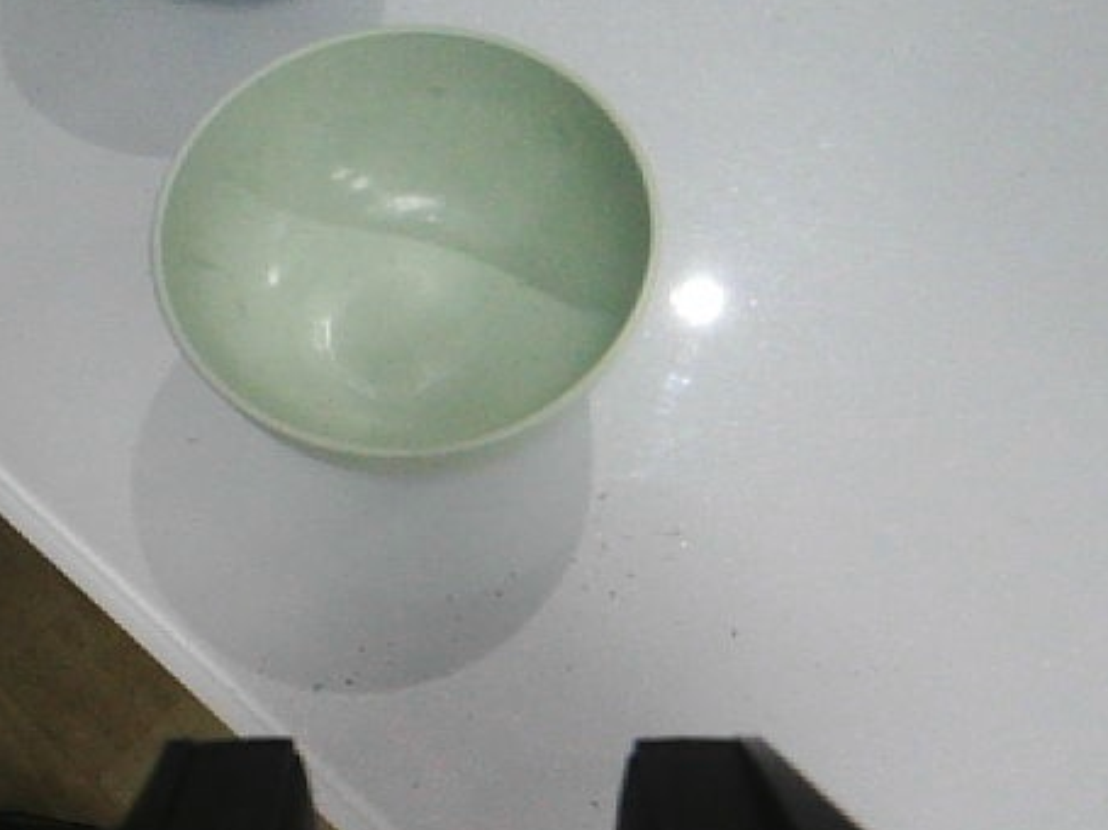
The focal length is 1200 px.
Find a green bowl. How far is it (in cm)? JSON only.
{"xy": [405, 225], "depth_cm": 36.8}
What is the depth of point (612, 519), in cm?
35.1
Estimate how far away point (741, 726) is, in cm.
32.8
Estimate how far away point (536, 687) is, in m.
0.334
